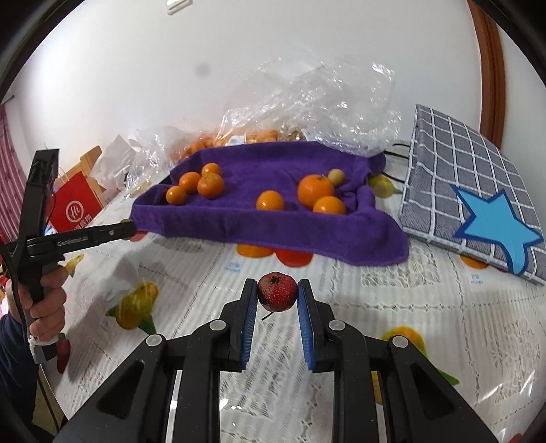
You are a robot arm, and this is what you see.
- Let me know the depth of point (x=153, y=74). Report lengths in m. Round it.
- The depth is 0.44 meters.
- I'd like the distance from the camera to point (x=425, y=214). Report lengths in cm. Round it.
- Somewhere near 18 centimeters.
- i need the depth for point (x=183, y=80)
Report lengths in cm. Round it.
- I'd say 46 centimeters.
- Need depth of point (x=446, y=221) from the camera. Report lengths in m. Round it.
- It's 0.17 meters away.
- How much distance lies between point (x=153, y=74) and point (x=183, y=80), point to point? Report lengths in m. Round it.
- About 0.14 meters apart.
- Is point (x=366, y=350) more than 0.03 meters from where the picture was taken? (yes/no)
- Yes.
